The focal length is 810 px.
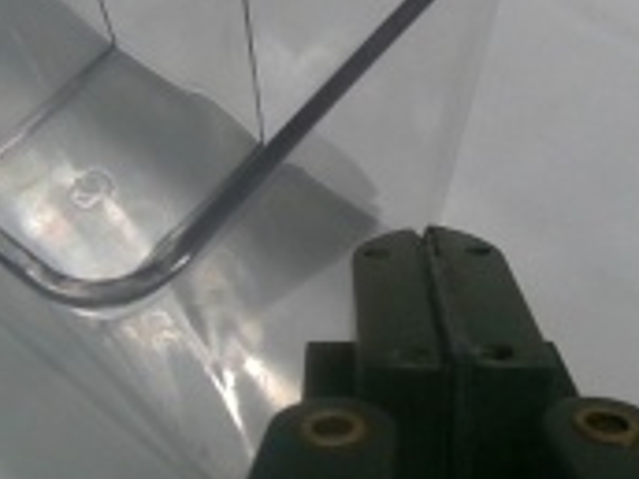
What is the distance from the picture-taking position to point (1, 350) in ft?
0.479

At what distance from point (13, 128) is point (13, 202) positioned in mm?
18

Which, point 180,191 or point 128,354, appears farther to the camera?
point 180,191

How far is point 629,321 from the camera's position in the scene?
14.7cm

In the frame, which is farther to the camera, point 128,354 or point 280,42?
point 280,42

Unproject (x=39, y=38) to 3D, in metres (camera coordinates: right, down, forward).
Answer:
(-0.061, -0.044, 0.179)

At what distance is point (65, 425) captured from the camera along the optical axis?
14.0 cm

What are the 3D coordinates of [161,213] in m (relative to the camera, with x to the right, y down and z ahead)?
(-0.030, -0.005, 0.158)

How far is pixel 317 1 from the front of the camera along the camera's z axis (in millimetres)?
183

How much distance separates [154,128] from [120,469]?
2.73 inches

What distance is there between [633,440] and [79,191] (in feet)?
0.399

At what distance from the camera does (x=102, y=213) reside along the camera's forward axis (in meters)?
0.159

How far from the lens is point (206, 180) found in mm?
162

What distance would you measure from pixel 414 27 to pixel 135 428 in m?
0.103

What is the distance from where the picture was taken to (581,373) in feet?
0.467

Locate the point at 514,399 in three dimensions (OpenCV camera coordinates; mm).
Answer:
(19, 15, 77)

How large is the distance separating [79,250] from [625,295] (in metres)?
0.102

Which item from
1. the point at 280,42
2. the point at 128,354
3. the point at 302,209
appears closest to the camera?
the point at 128,354

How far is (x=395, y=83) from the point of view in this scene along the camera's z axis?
17.1 cm

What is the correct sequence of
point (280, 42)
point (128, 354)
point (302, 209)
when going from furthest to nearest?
point (280, 42), point (302, 209), point (128, 354)

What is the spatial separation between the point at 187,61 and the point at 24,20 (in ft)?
0.127

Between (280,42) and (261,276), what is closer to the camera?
(261,276)

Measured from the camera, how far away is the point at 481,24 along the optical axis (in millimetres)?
178
